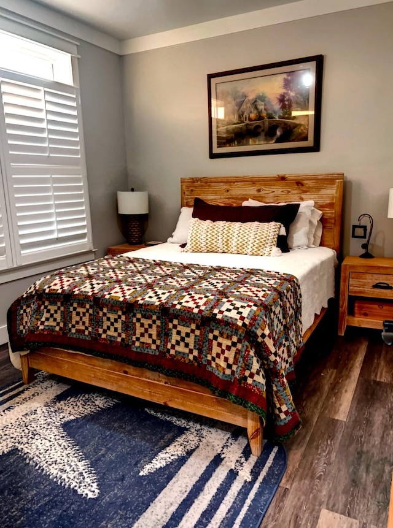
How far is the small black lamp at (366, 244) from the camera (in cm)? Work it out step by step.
Edges: (365, 213), (366, 259)
Actual span ≈ 39.1 cm
Apparent span = √((366 − 365)² + (259 − 213)²) = 46 px
Focal length ≈ 370 px
Distance = focal length × actual span / apparent span = 370 × 39.1 / 46 = 314.5 cm
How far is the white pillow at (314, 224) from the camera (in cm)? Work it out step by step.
Edges: (317, 208), (313, 247)
Actual span ≈ 33.6 cm
Apparent span = √((317 − 313)² + (247 − 208)²) = 39 px
Distance = focal length × actual span / apparent span = 370 × 33.6 / 39 = 318.8 cm
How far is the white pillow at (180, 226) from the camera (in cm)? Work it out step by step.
Edges: (184, 207), (176, 244)
Actual span ≈ 36.6 cm
Apparent span = √((184 − 176)² + (244 − 207)²) = 38 px
Distance = focal length × actual span / apparent span = 370 × 36.6 / 38 = 356.4 cm
